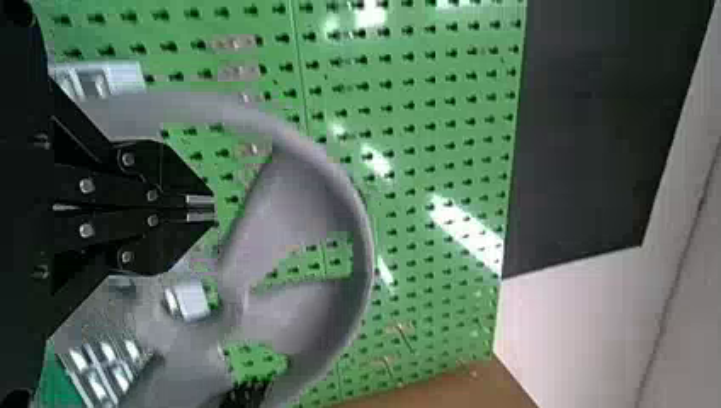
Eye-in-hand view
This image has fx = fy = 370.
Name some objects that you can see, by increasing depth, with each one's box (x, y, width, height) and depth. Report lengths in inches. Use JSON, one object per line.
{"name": "silver metal block", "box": [49, 61, 97, 41], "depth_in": 20.0}
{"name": "silver metal block", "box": [60, 335, 93, 73], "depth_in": 26.3}
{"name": "silver metal block", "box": [165, 280, 46, 43], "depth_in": 27.5}
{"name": "black panel", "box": [503, 0, 209, 277], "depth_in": 38.3}

